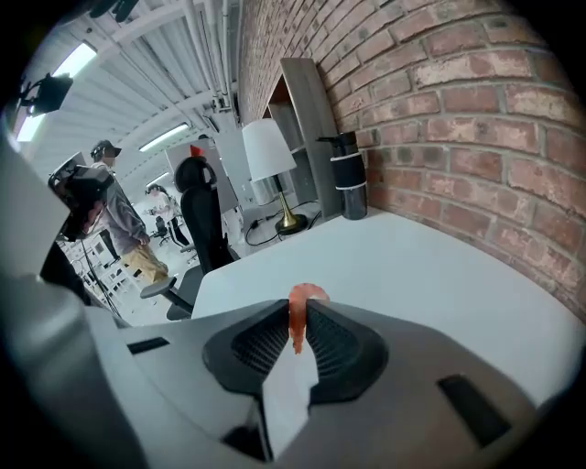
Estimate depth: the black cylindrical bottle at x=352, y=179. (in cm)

Around 34.1cm.

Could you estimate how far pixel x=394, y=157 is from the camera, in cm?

Around 28.8cm.

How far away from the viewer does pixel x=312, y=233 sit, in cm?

Around 41.6cm.

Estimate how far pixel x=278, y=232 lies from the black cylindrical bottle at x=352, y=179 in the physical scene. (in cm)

Around 30.1cm.

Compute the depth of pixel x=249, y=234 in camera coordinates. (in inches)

Around 23.4in.

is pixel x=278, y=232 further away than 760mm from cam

No.

